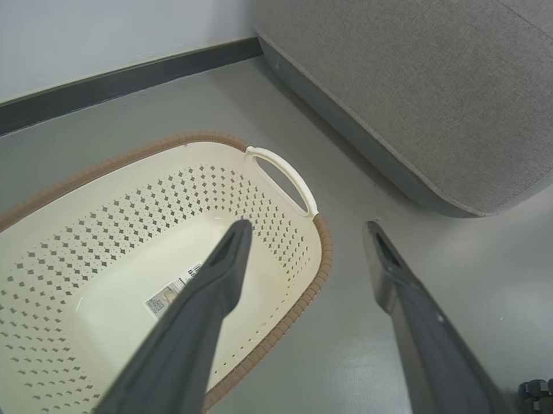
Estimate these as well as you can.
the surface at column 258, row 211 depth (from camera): 38.9 cm.
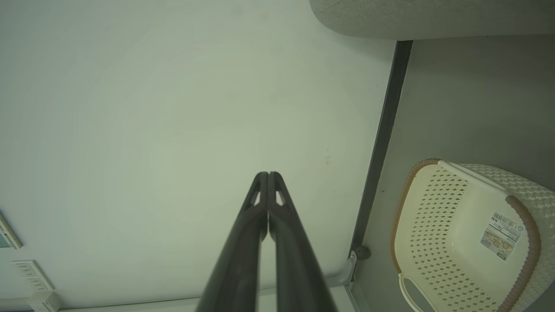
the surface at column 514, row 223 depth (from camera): 37.5 cm.
